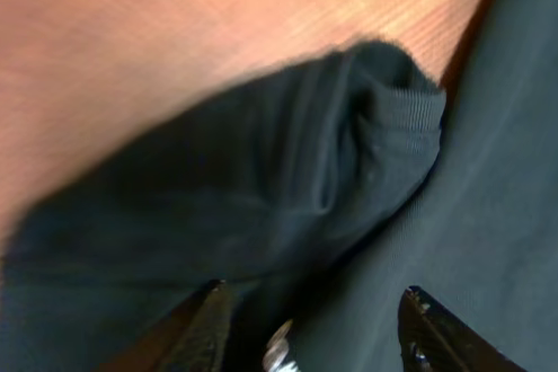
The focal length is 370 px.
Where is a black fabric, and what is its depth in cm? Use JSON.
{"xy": [237, 198], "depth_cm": 17.7}
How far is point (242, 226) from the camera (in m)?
0.18
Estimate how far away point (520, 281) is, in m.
0.20
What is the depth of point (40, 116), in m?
0.17
